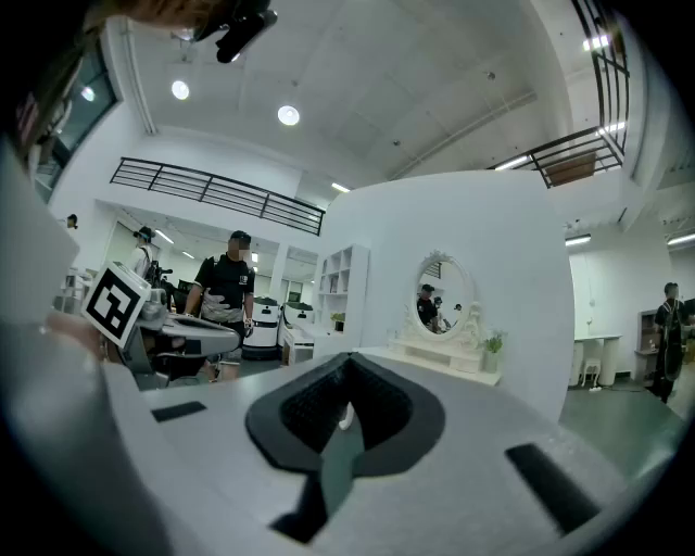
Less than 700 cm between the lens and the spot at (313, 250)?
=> yes
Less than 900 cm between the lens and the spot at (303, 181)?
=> yes
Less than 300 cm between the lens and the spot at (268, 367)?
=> yes
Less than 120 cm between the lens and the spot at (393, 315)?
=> no
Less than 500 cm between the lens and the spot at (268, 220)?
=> yes
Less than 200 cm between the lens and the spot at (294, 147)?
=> no
